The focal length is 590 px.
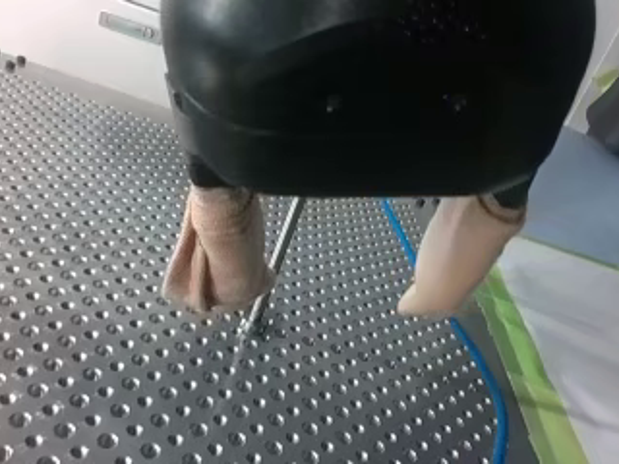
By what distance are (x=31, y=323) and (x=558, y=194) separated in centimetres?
87.4

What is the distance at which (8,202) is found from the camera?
0.422 metres

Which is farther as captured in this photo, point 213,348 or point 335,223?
point 335,223

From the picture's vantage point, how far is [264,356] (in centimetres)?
36.7

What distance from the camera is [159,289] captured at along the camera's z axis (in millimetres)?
390

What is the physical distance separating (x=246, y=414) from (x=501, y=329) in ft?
0.903

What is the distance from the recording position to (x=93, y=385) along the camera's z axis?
0.980ft

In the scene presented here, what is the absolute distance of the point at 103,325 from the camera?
0.341 metres

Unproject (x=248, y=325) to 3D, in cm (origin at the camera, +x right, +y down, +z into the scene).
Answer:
(-4.0, 6.1, 37.9)

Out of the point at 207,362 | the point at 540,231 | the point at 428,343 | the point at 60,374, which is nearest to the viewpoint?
the point at 60,374

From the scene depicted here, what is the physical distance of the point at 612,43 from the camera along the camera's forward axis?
53.48 inches

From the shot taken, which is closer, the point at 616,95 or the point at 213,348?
the point at 213,348

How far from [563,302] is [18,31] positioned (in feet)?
3.195

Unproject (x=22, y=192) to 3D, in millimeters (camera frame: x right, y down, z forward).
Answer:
(-213, -29, 439)

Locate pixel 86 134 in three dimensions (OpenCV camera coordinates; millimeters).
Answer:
(-215, -94, 571)

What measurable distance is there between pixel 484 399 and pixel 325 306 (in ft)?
0.426

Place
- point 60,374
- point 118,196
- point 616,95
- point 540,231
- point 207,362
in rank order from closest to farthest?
point 60,374 → point 207,362 → point 118,196 → point 540,231 → point 616,95

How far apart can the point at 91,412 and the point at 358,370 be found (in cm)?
17.1

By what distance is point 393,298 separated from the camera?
1.608 feet

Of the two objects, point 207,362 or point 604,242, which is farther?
point 604,242

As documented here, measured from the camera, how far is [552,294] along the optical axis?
0.629 metres

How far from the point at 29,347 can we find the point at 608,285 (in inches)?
26.29

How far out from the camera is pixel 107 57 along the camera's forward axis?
42.90 inches
